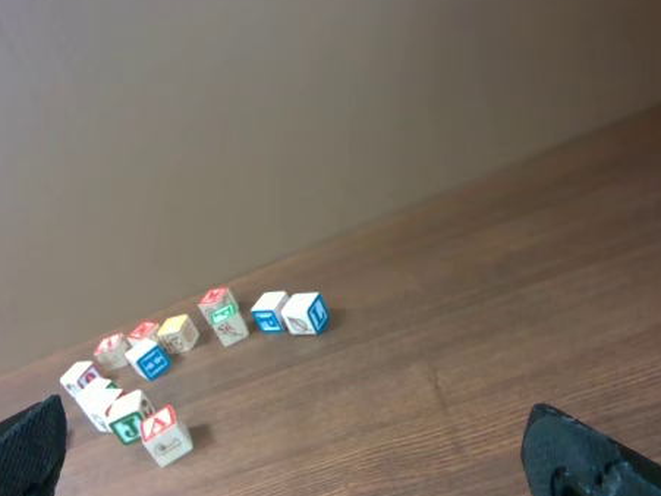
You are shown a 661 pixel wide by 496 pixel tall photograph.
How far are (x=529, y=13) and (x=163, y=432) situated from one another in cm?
57.6

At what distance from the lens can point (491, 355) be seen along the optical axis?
0.349 metres

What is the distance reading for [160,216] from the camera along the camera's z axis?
592 millimetres

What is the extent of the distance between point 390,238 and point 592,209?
0.678ft

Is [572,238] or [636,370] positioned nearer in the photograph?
[636,370]

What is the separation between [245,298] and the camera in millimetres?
572

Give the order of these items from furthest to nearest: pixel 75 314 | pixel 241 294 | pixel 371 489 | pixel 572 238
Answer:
1. pixel 75 314
2. pixel 241 294
3. pixel 572 238
4. pixel 371 489

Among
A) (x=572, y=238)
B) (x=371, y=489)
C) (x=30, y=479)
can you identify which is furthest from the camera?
(x=572, y=238)

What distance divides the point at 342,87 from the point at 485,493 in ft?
1.454

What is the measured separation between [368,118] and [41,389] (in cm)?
52.5

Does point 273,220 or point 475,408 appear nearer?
point 475,408

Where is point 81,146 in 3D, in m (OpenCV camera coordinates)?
(-0.296, -0.121, 0.543)

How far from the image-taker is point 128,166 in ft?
1.839

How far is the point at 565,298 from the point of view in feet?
1.228

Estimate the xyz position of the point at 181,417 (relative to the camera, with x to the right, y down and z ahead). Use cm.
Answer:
(-13.4, 15.2, 41.5)

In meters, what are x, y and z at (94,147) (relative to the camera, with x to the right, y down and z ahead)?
(-0.281, -0.120, 0.546)

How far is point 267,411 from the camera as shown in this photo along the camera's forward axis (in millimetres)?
383

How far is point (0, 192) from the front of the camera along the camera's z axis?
550 millimetres

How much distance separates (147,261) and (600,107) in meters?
0.609

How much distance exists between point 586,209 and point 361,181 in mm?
253

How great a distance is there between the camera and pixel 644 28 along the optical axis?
1.906ft

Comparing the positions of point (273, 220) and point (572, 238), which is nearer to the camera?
point (572, 238)

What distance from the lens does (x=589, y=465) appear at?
77 millimetres
